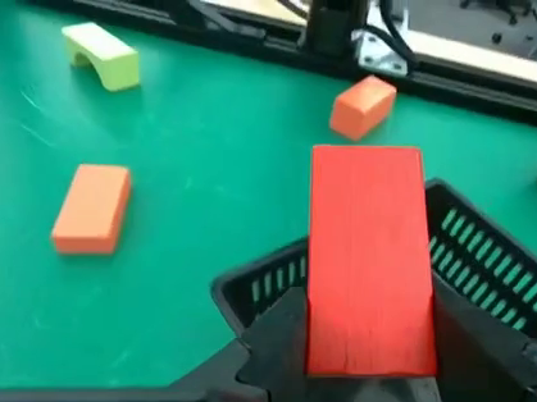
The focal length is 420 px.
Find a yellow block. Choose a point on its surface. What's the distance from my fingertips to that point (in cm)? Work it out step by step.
Where the fingertips would meet: pixel (365, 302), depth ≈ 10.9 cm
Yellow block: pixel (96, 49), depth ≈ 33.0 cm
Ahead = object depth - fingertip depth = 33.0 - 10.9 = 22.1 cm
Right of the fingertips ≈ -19.5 cm
Down from the fingertips ≈ -16.6 cm
Distance = sqrt(ahead^2 + right^2 + down^2) = sqrt(22.1^2 + (-19.5)^2 + (-16.6)^2) = 33.8 cm
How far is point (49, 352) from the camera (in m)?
0.19
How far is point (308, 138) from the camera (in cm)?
34.7
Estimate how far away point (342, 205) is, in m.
0.11
